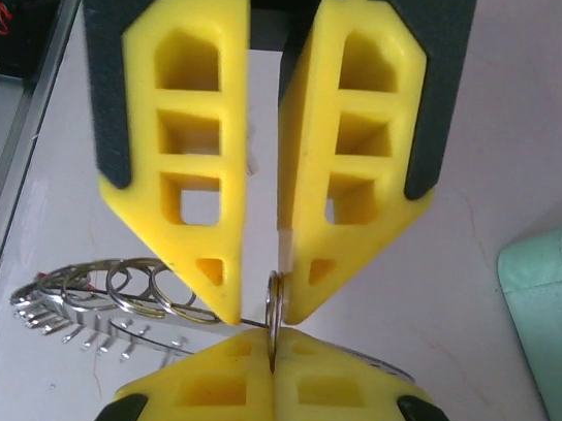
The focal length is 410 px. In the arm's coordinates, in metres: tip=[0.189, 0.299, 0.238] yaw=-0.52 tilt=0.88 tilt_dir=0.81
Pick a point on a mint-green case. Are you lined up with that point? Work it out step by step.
Mint-green case: pixel (548, 271)
Going straight down, the gripper lands at: (183, 359)
Gap right in the picture ≈ 0.291 m
Gap up in the picture ≈ 0.073 m
Picture right, in the arm's axes = (cos(yaw), sin(yaw)) = (cos(-0.52), sin(-0.52)) = (0.868, -0.497)
Picture up, in the arm's axes = (-sin(yaw), cos(yaw)) = (0.497, 0.868)
Move = gap right × picture right + gap up × picture up = 0.291 × (0.868, -0.497) + 0.073 × (0.497, 0.868) = (0.289, -0.081) m
New position = tip + move = (0.189, 0.299) + (0.289, -0.081) = (0.478, 0.218) m
Distance to move = √(0.289² + (-0.081)²) = 0.300 m
Lined up (within 0.02 m)? 0.300 ≥ 0.02, so no
